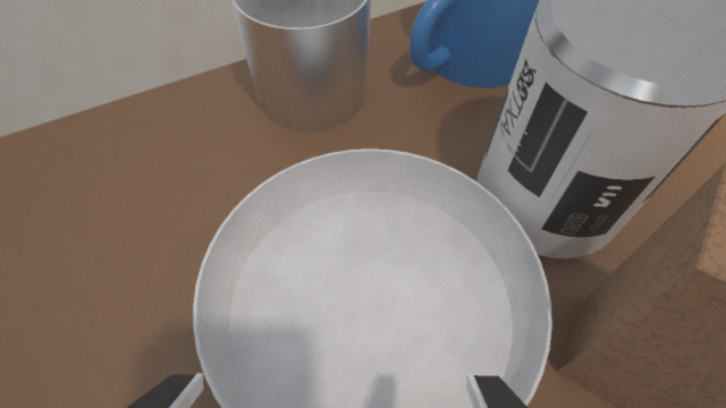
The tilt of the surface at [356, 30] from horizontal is 89°.
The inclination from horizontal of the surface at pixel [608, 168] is 90°.
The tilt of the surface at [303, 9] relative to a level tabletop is 89°.
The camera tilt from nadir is 34°.
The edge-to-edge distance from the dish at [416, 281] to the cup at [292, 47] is 40mm.
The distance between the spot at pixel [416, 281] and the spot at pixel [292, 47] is 126mm.
